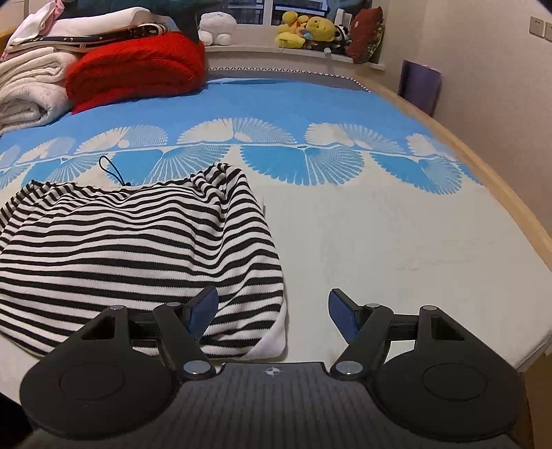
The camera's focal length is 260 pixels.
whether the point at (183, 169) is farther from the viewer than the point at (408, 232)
Yes.
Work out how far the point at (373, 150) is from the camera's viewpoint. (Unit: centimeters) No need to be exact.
Around 56 centimetres.
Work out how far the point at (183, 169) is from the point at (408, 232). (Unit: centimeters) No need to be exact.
Around 40 centimetres.
